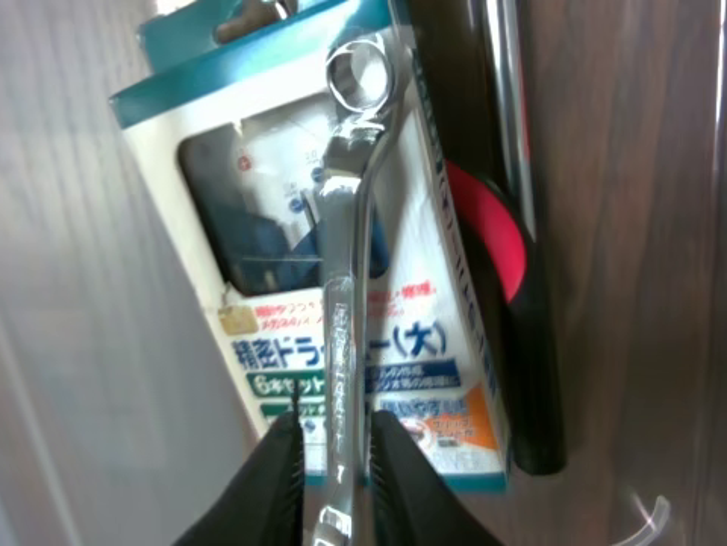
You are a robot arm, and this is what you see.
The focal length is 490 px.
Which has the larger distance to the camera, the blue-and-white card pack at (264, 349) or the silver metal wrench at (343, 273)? The blue-and-white card pack.
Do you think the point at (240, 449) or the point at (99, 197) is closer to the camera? The point at (99, 197).
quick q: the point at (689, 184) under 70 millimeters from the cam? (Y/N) N.
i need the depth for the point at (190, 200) 129 millimeters.
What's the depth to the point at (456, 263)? 120 millimeters.
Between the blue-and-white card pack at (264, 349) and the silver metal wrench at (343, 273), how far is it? 44 millimeters.
